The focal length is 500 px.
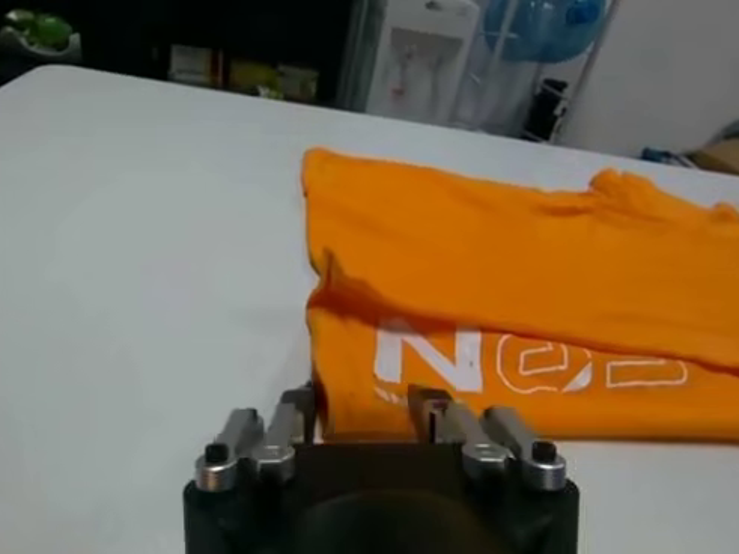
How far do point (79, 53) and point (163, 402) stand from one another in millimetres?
1703

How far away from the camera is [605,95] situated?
2156mm

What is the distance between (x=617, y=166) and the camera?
2.179 feet

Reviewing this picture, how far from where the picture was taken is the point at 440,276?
13.49 inches

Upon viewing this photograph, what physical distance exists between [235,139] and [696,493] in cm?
43.7

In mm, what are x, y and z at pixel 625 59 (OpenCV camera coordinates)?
(1044, -889, 2079)

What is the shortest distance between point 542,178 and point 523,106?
1708 mm

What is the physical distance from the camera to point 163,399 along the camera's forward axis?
21.2 centimetres

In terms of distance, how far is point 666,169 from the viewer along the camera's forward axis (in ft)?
2.305

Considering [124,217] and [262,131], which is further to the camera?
[262,131]

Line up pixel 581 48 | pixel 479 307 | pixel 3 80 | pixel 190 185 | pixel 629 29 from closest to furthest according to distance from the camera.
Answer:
1. pixel 479 307
2. pixel 190 185
3. pixel 3 80
4. pixel 581 48
5. pixel 629 29

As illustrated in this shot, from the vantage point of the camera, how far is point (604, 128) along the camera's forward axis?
2.242 metres

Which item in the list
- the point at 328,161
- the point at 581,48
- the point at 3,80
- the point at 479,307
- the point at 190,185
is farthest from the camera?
the point at 581,48

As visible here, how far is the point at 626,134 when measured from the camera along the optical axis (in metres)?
2.273

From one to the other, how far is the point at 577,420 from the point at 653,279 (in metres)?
0.210

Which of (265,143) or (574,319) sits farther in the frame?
(265,143)

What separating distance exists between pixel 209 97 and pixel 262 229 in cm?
29.7

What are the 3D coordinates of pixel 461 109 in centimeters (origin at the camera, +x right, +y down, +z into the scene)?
(37.5, -69.1, 206.9)

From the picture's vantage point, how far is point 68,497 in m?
0.169

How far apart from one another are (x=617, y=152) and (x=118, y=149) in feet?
7.800

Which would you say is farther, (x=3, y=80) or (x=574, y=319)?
(x=3, y=80)

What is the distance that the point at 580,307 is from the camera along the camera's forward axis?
34.0 centimetres

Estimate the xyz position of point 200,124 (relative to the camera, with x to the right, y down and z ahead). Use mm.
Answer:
(-170, -154, 489)
